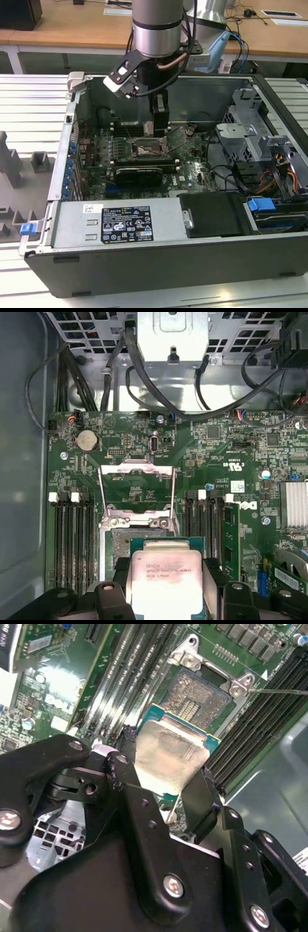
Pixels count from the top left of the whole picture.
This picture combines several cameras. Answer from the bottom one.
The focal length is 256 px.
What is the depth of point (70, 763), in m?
0.10
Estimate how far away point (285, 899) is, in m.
0.09
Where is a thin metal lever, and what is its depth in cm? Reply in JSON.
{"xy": [288, 690], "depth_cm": 20.7}
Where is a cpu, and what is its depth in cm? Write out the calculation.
Position in the image: (171, 755)
Edges: (136, 737), (196, 771)
Size in the image = √((196 − 136)² + (771 − 737)²) = 69 px
Real size ≈ 4.1 cm
Depth = focal length × real size / size in the image = 256 × 4.1 / 69 = 15.2 cm
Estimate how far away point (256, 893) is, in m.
0.07
